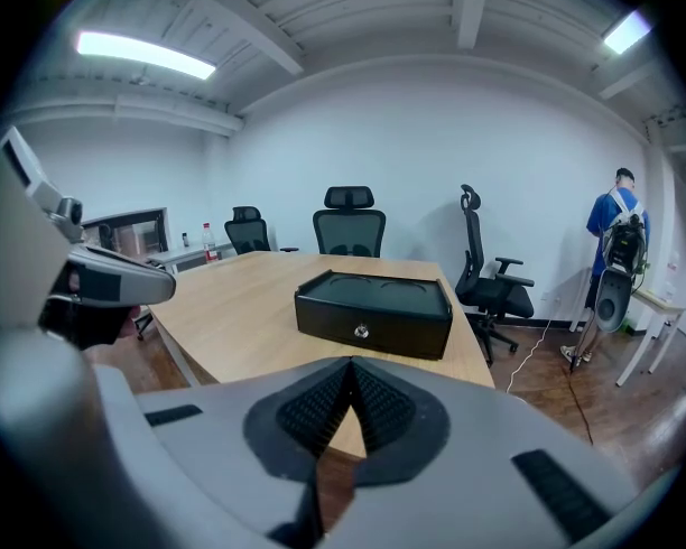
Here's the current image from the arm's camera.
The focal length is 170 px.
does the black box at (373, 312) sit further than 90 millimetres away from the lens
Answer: Yes.
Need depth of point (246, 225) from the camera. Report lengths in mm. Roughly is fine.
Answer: 1658 millimetres.
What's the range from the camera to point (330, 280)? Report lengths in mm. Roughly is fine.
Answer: 344 millimetres.
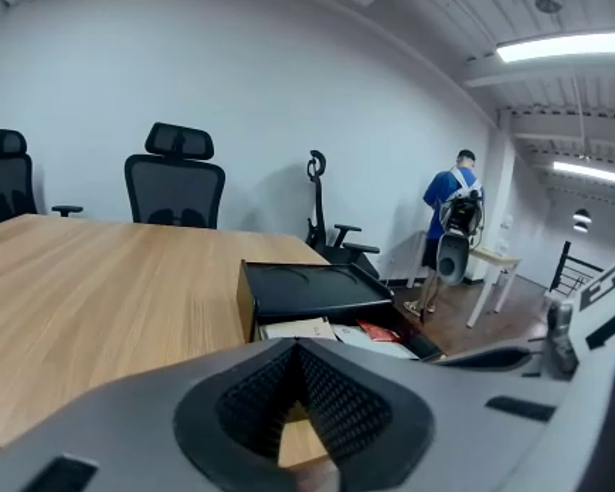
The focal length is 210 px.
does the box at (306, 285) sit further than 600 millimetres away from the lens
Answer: No.
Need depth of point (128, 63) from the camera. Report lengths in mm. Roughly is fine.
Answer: 881 millimetres.
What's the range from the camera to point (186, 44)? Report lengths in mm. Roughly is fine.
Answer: 994 millimetres.
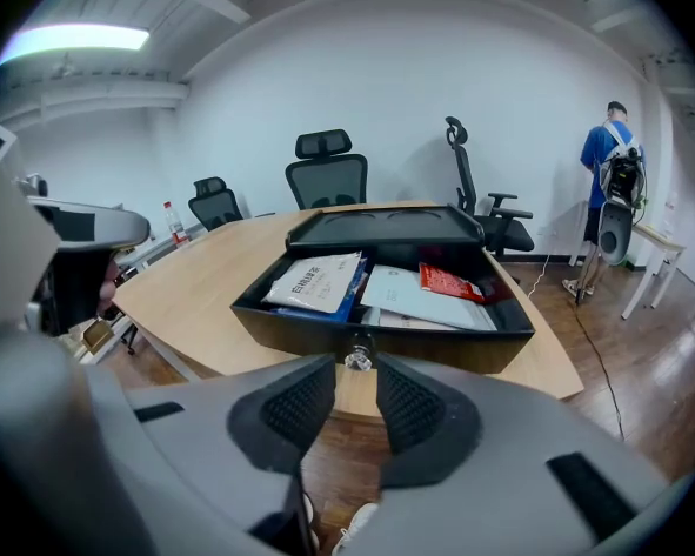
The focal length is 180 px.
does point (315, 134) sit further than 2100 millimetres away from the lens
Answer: No.
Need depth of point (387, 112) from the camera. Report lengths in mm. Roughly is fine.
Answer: 1034 millimetres.
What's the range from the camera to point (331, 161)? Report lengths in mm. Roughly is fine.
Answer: 999 millimetres.
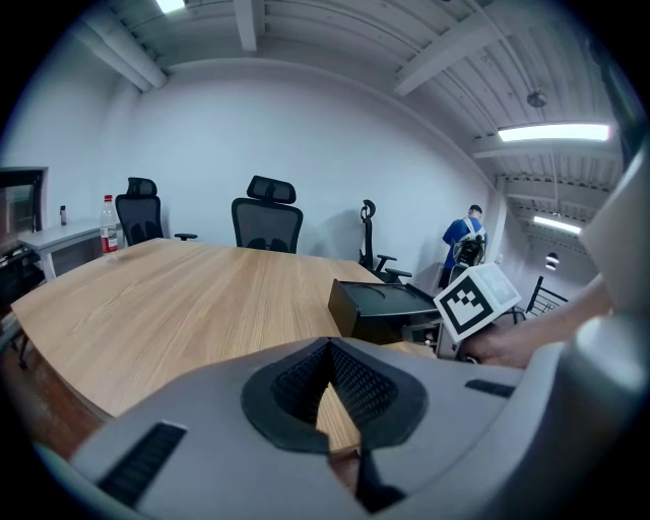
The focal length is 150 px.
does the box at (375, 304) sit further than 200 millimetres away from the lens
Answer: Yes.
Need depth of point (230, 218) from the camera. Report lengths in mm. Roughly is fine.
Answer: 1353 millimetres.
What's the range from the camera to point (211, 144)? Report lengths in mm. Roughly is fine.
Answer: 1084 millimetres.
